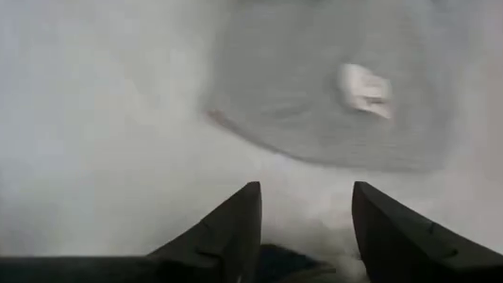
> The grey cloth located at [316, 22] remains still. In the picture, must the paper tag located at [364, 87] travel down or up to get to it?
up
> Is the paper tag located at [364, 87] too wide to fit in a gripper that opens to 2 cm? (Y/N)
Y.
